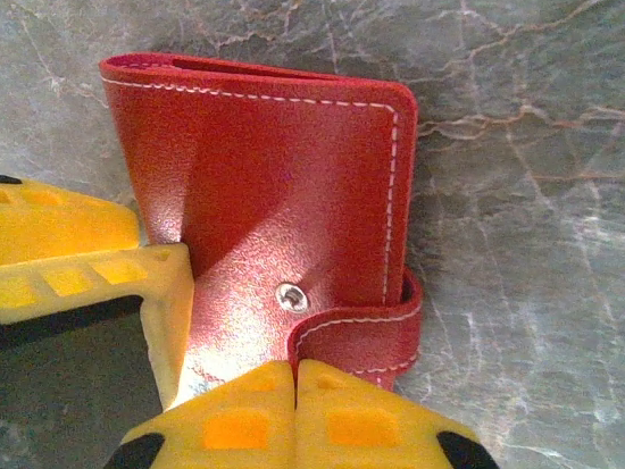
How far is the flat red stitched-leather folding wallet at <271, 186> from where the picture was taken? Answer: 0.095 metres
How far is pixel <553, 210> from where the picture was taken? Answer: 0.086 metres
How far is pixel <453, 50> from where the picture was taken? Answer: 0.079 metres
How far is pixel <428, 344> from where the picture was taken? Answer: 0.119 metres
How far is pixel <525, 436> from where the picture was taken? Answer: 0.120 metres
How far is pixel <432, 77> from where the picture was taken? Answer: 0.083 metres
